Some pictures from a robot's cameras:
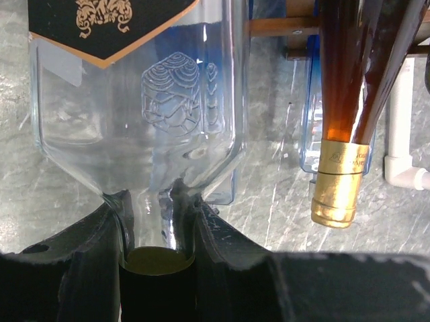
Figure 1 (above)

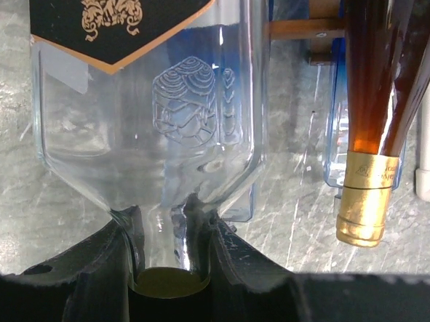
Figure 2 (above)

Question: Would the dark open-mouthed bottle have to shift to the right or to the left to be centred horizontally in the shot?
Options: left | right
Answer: left

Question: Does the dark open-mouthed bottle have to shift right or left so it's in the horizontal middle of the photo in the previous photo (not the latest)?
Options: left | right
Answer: left

